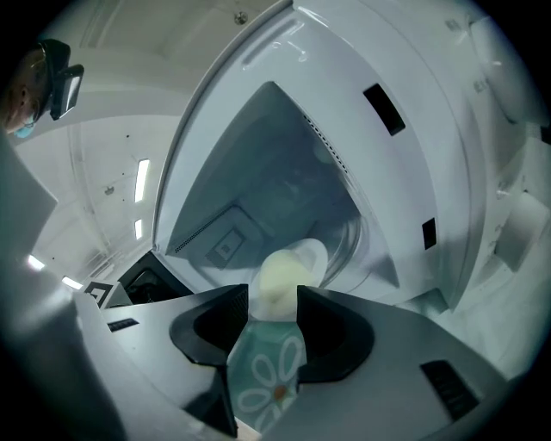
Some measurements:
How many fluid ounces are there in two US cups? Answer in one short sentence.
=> There are 16 US fluid ounces in two US cups.
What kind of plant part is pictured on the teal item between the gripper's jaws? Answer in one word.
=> Flower
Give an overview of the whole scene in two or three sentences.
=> A wide, round-edged view shows a gripper with black-tipped jaws in front of a large white object with a grey, roughly triangular recess. A pale yellow rounded thing and a teal patterned item are between the jaws. On the left, part of a person's face and dark headwear can be seen beneath a pale ceiling with bright lights.
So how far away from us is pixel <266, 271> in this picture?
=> 15.9 centimeters.
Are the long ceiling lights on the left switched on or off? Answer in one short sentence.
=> The ceiling lights are switched on.
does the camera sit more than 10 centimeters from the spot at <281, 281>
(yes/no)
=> Yes.
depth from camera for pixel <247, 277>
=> 29.5 centimeters.
